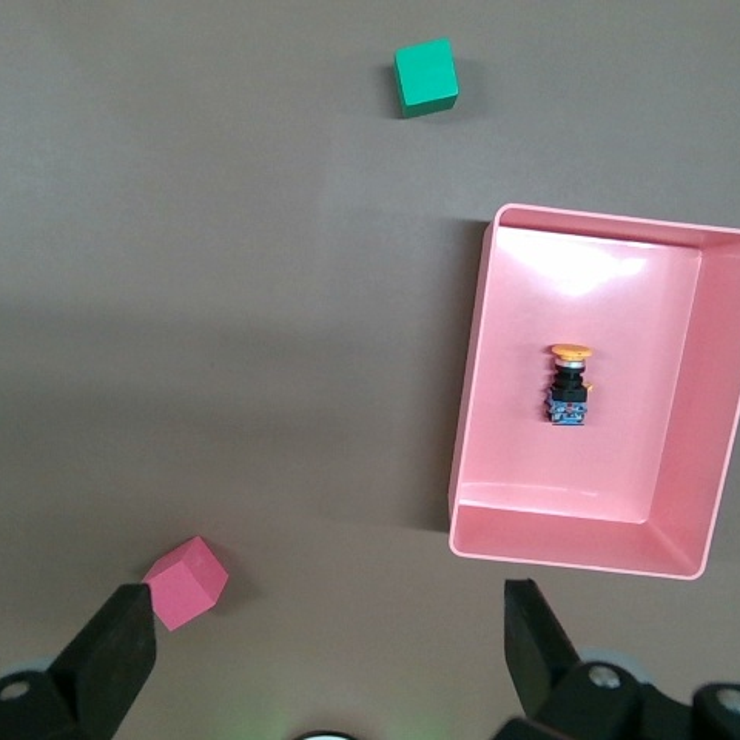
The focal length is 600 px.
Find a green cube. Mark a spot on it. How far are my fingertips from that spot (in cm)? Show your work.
Where the fingertips would meet: pixel (329, 589), depth ≈ 16.4 cm
Green cube: pixel (424, 65), depth ≈ 52.3 cm
Ahead = object depth − fingertip depth = 52.3 − 16.4 = 35.9 cm
Right of the fingertips ≈ 6.0 cm
Down from the fingertips ≈ -33.1 cm
Total distance = √(ahead² + right² + down²) = √(35.9² + 6.0² + (-33.1)²) = 49.2 cm
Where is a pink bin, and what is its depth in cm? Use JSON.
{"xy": [617, 492], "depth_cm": 64.5}
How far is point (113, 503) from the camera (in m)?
0.66
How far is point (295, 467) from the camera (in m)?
0.65
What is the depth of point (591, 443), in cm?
63.6
